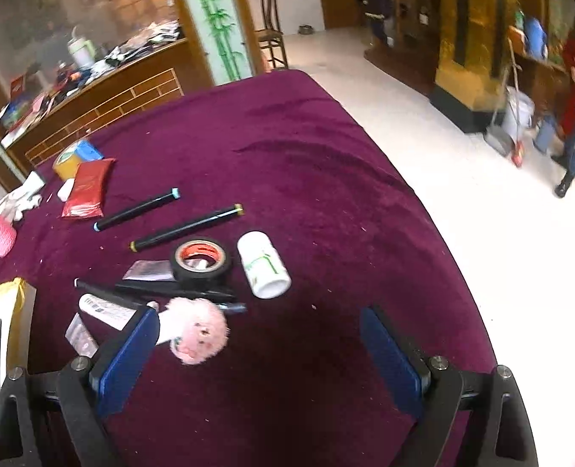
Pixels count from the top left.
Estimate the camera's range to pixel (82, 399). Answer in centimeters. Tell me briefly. 4.3 cm, roughly.
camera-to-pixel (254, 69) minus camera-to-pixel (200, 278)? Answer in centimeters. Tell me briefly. Estimated 87.9 cm.
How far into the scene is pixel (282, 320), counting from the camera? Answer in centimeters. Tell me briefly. The depth is 22.0 cm.
